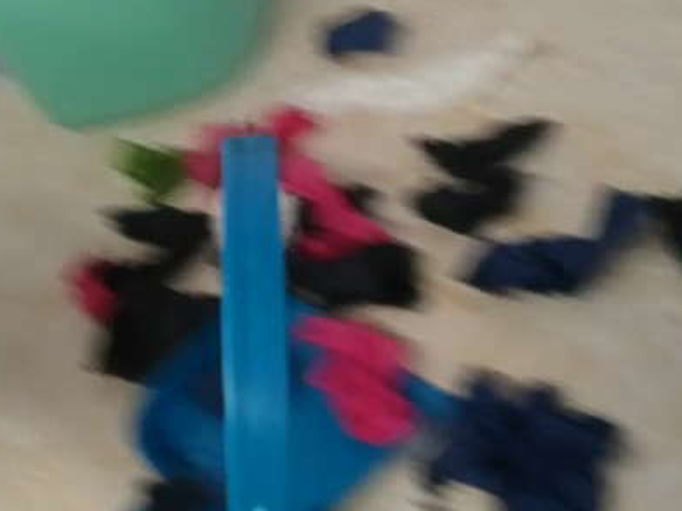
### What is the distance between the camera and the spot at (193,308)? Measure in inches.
18.4 inches.

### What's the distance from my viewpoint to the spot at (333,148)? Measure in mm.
526 millimeters or so.

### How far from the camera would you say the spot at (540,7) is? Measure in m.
That's 0.547 meters.

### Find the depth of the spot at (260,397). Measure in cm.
Around 10.8 centimeters.

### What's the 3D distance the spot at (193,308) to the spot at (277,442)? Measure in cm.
I get 36.8 centimeters.

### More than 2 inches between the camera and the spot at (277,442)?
Yes.

